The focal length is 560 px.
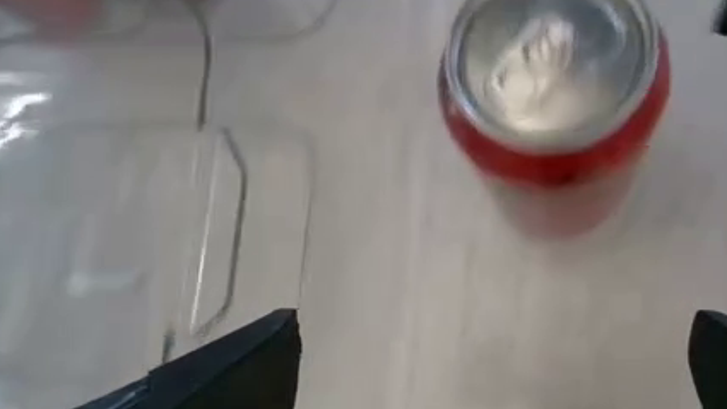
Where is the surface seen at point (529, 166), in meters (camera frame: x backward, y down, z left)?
(-0.145, -0.010, -0.045)

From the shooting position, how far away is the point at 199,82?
12.86 inches

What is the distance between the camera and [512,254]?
0.808 ft

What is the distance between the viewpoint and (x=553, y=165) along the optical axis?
0.143 meters

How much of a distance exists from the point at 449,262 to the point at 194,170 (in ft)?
0.495

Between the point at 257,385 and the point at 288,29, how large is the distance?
259 mm

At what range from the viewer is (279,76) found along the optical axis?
1.015 feet

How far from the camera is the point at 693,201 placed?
22.5 cm

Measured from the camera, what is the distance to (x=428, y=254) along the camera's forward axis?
260mm

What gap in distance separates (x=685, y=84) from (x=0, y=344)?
38.8cm

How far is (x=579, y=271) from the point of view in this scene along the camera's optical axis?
0.235 m

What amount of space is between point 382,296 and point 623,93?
0.158m

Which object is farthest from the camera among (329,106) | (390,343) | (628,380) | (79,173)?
(79,173)

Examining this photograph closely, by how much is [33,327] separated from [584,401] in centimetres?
29.9

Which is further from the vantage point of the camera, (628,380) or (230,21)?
(230,21)

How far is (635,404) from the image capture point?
0.215 m

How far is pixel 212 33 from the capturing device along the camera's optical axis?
13.02 inches

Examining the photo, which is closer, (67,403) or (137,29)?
(67,403)

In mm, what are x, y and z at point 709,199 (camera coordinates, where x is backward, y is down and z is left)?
(-223, -3, -149)

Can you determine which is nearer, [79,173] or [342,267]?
[342,267]

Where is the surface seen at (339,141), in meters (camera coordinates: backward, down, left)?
(-0.289, -0.032, 0.011)

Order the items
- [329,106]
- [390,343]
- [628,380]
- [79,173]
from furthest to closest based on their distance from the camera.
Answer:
[79,173]
[329,106]
[390,343]
[628,380]

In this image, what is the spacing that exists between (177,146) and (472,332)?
0.632ft
